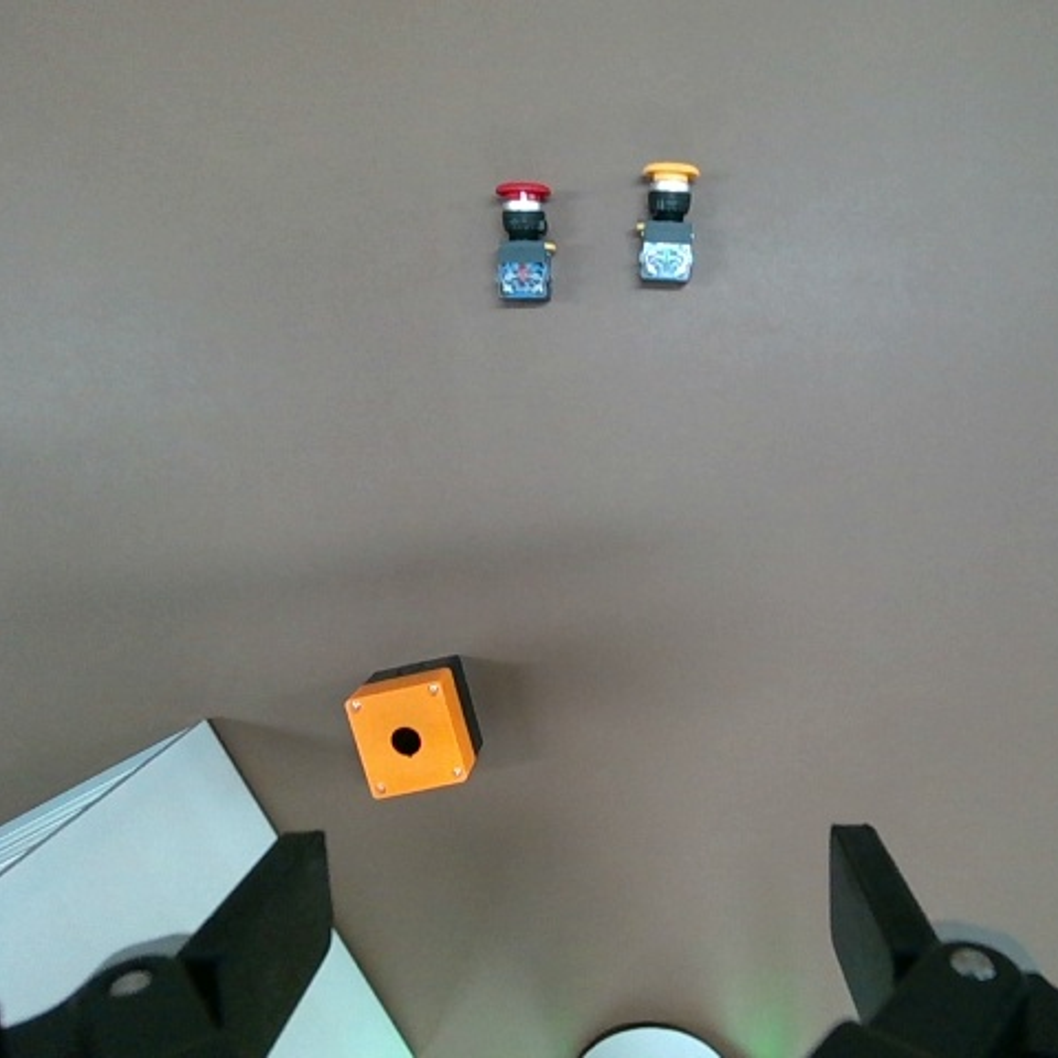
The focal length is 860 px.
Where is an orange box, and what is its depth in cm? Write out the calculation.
Pixel: (413, 717)
Edges: (356, 743), (471, 714)
Apparent size = √((471 − 356)² + (743 − 714)²) = 119 px
Actual size ≈ 8.3 cm
Distance from the camera = focal length × actual size ÷ apparent size = 860 × 8.3 ÷ 119 = 60.0 cm
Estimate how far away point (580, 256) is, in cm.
61.0
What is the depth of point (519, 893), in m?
0.695
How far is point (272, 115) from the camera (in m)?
0.596
